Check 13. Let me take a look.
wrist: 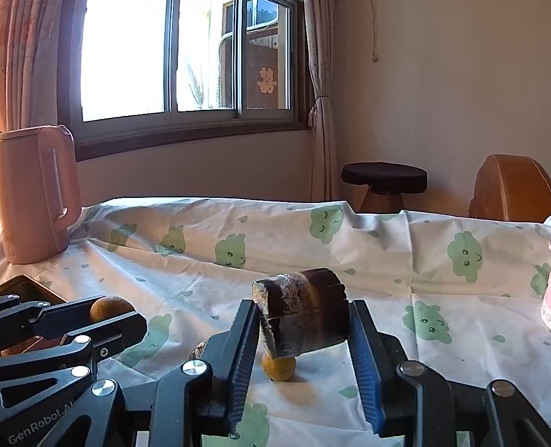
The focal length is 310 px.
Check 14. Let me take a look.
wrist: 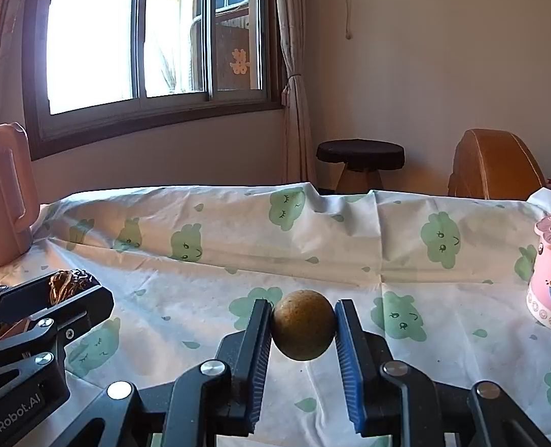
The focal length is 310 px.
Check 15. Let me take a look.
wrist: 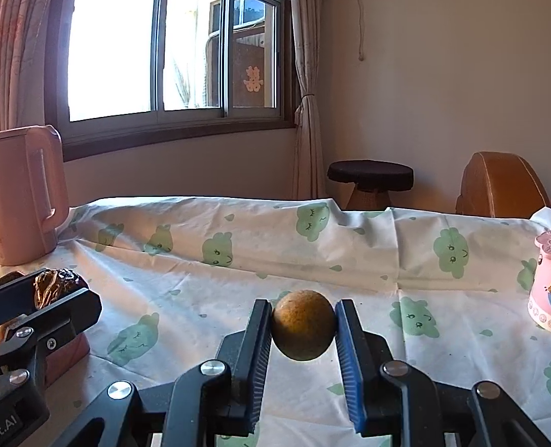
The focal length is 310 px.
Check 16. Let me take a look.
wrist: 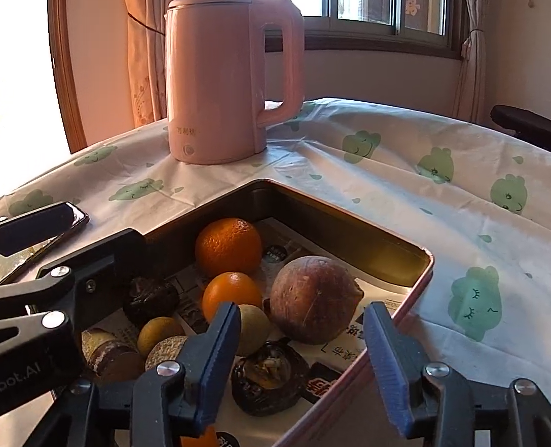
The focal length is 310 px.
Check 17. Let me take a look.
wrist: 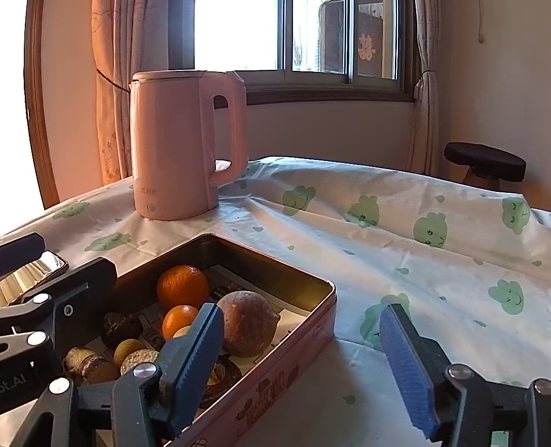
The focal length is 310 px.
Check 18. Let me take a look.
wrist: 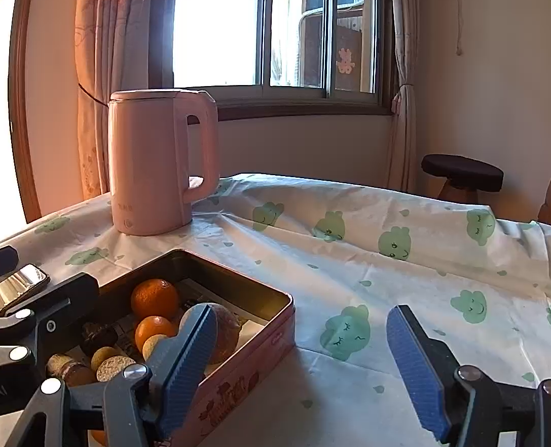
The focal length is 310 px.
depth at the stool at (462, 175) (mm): 1700
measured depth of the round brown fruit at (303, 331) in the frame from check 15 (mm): 105
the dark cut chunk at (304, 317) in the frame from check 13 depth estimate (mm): 105
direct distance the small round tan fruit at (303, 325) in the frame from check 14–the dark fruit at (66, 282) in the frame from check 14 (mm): 129
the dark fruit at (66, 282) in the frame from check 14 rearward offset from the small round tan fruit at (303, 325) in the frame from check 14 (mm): 34
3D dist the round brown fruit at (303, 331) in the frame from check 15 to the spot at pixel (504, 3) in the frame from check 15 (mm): 2692
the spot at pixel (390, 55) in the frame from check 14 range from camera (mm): 1979
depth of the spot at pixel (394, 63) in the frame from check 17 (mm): 1940
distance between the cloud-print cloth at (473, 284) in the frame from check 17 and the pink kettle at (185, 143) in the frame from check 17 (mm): 402
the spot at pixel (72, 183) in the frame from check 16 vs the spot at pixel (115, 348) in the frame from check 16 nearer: spot at pixel (115, 348) in the frame from check 16
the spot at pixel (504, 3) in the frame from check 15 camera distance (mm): 1391
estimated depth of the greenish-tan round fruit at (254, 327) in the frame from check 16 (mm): 140
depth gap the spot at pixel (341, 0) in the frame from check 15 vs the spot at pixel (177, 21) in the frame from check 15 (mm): 678
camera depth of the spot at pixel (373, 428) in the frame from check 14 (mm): 60
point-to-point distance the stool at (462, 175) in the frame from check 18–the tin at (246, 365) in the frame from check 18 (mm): 1964
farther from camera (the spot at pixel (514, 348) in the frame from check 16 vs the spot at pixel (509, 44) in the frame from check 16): spot at pixel (509, 44) in the frame from check 16
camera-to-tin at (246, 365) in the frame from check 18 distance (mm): 194
